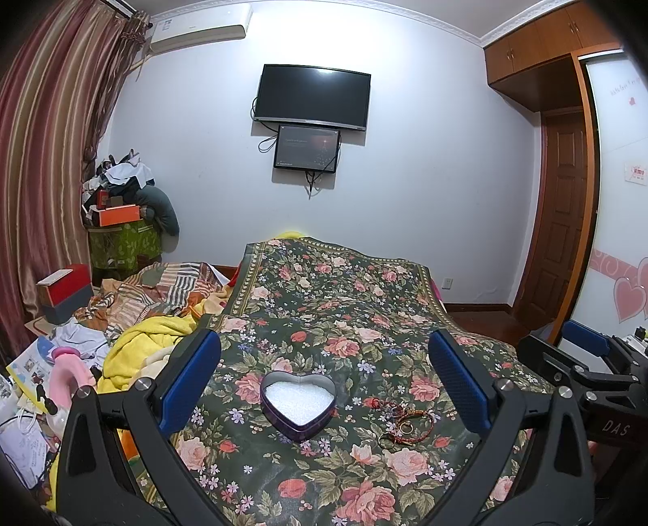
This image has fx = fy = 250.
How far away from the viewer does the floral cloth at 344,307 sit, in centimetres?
Approximately 61.7 centimetres.
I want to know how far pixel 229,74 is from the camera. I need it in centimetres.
It's roughly 131.2 centimetres from the lens.
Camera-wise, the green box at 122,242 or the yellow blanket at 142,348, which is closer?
The nearer one is the yellow blanket.
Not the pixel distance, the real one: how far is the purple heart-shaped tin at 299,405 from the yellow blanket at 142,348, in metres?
About 0.351 metres.
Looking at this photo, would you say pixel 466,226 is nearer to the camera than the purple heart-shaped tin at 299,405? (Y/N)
N
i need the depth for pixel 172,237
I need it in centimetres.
About 161.8 centimetres.
